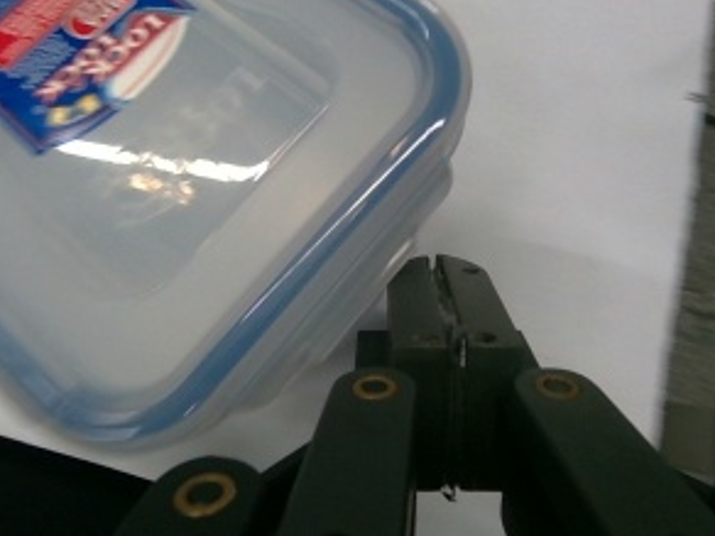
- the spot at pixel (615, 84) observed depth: 17 centimetres
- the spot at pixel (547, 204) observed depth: 16 centimetres
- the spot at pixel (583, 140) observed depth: 16 centimetres
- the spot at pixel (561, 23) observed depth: 17 centimetres
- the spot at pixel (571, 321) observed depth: 15 centimetres
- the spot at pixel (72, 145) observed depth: 15 centimetres
